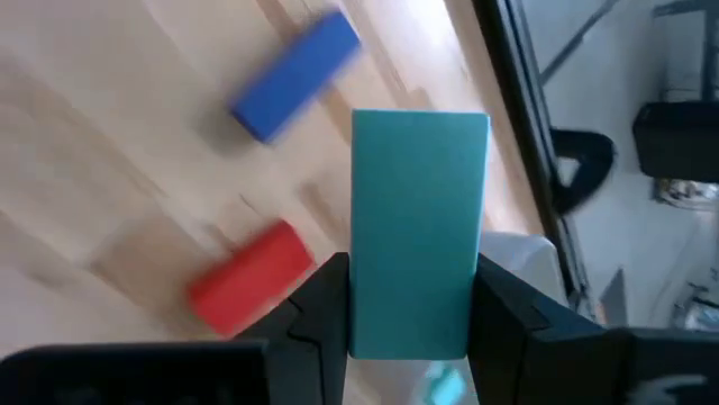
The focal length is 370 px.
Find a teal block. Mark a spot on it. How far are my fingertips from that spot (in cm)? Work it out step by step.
Where the fingertips would meet: at (402, 266), depth ≈ 10.9 cm
Teal block: at (418, 231), depth ≈ 8.3 cm
Ahead = object depth − fingertip depth = 8.3 − 10.9 = -2.6 cm
Right of the fingertips ≈ 0.1 cm
Down from the fingertips ≈ -1.2 cm
Straight-line distance = √(ahead² + right² + down²) = √((-2.6)² + 0.1² + (-1.2)²) = 2.9 cm
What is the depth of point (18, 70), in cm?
13.0
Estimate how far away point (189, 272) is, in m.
0.181
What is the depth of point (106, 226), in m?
0.156
